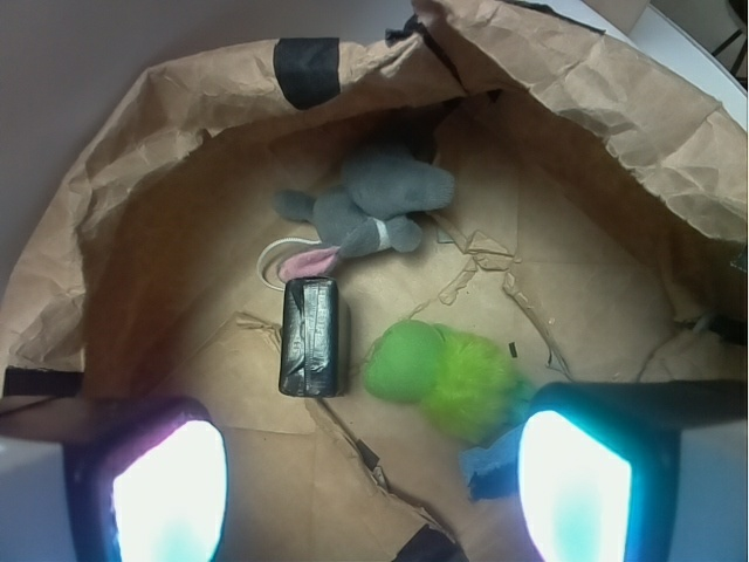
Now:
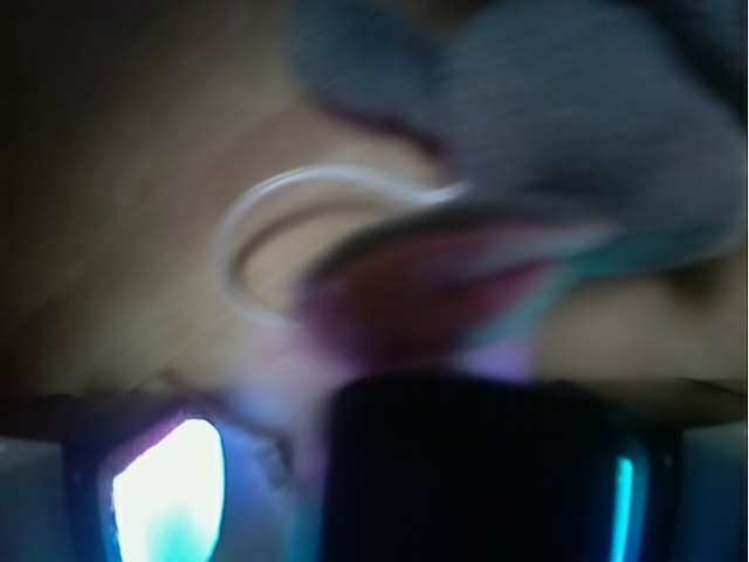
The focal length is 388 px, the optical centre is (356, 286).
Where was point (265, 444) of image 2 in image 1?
[268, 332]
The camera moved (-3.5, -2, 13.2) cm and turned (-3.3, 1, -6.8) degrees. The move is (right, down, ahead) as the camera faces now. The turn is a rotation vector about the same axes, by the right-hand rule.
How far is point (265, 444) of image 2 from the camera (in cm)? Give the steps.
Same point in image 1: (268, 332)
Lens distortion: small
Without the rotation = (268, 332) rotated by (3.3, -1, 6.8) degrees = (258, 299)
Parallax in y = 299 - 444 = -145 px
Pixels from centre = 299 - 286 = 13 px
Depth = (focal length * move down - pixels from centre * move ahead) / parallax = (388 * (-2) - 13 * 13.2) / (-145) = (-776 - 171.6) / (-145) = -947.6 / (-145) = 6.5 cm
